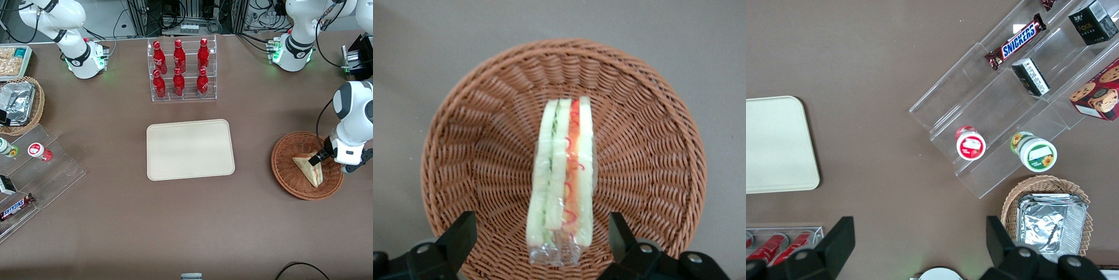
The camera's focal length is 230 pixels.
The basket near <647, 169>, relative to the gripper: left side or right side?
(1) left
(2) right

2

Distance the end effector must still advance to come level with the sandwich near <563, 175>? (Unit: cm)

1.8 centimetres

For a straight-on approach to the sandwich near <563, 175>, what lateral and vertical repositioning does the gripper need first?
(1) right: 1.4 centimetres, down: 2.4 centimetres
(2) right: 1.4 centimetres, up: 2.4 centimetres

2

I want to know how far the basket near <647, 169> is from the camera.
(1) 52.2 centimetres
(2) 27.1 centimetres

2

